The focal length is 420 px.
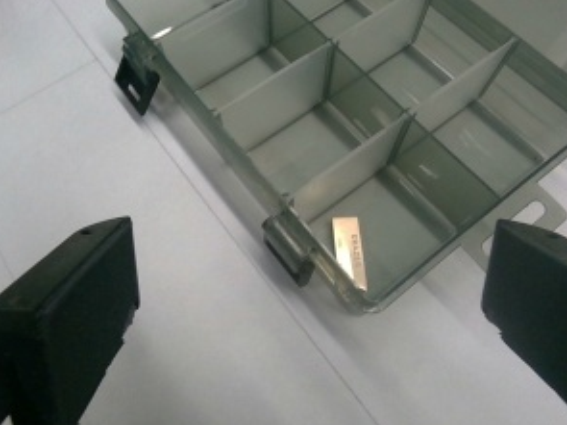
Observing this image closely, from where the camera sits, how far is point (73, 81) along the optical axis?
23.0 cm

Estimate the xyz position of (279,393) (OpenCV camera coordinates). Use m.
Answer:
(-0.002, 0.073, 0.168)

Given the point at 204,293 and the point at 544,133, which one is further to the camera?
the point at 544,133

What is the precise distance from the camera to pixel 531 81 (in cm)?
19.4

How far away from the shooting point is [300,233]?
15.4cm

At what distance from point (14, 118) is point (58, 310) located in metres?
0.20

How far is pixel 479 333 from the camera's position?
0.578ft

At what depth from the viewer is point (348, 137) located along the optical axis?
0.21m

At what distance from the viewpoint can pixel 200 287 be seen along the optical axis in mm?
185

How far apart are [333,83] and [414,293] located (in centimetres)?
10.5

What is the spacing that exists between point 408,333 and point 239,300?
2.88 inches

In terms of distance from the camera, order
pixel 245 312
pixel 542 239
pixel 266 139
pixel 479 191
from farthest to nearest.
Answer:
pixel 266 139
pixel 245 312
pixel 479 191
pixel 542 239

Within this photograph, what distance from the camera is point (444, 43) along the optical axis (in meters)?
0.23

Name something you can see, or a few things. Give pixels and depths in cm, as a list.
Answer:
- small pale strip (346, 249): 18.5 cm

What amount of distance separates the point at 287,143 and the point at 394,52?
0.08 meters

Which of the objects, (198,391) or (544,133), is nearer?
(198,391)

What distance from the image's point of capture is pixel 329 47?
18.4 centimetres

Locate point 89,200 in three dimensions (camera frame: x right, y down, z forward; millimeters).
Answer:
(-95, -6, 202)
